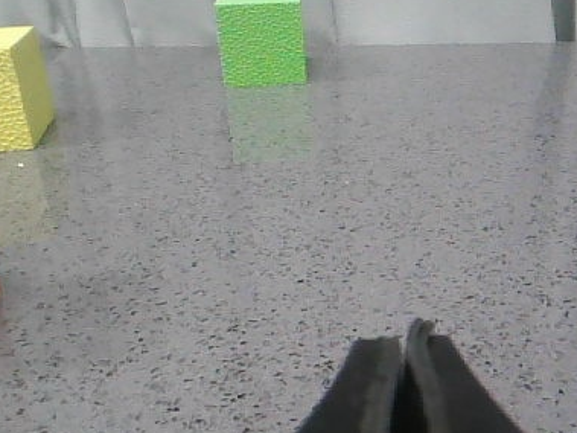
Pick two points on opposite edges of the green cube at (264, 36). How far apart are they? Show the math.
Real span ≈ 5.9 cm
Edges: (219, 40), (301, 33)
Span in pixels = √((301 − 219)² + (40 − 33)²) = 82 px
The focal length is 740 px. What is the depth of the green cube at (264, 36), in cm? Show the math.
Distance from the camera = focal length × real span ÷ span in pixels = 740 × 5.9 ÷ 82 = 53.2 cm
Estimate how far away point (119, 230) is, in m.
0.34
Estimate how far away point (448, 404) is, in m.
0.10
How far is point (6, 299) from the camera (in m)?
0.29
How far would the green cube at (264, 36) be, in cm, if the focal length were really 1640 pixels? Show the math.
Distance from the camera = focal length × real span ÷ span in pixels = 1640 × 5.9 ÷ 82 = 118.0 cm
